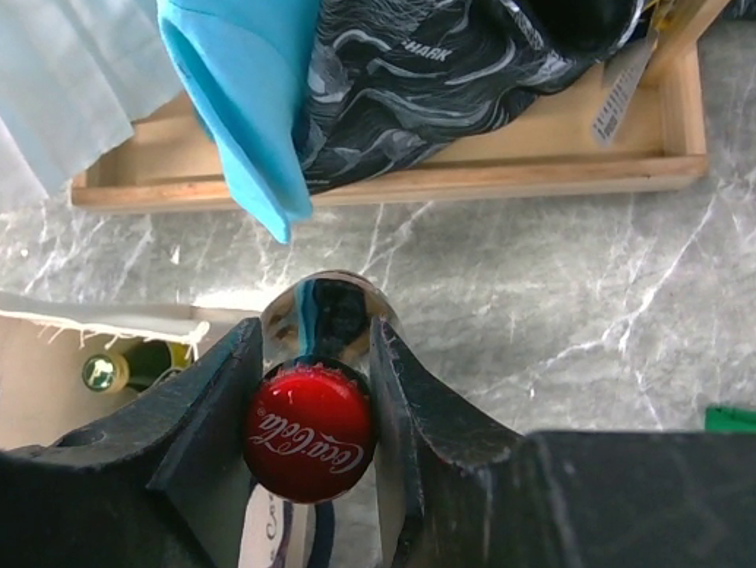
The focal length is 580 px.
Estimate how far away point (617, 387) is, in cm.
49.7
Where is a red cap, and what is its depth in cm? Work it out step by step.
Pixel: (309, 422)
Endpoints: (310, 365), (310, 502)
Size in pixels = 502 − 365 = 137 px
Real size ≈ 2.7 cm
Depth = focal length × real size ÷ size in pixels = 580 × 2.7 ÷ 137 = 11.4 cm
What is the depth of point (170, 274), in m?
0.586
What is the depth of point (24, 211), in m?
0.627
